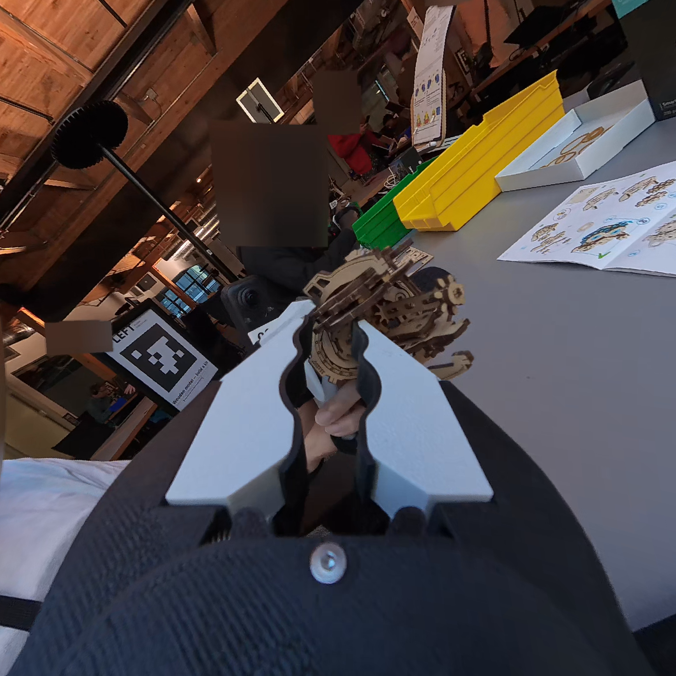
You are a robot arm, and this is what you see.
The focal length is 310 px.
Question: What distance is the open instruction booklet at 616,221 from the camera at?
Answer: Around 0.316 m.

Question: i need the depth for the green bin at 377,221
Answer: Depth: 0.872 m.

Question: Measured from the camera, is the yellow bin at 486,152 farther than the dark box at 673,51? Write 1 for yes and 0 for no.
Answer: 1

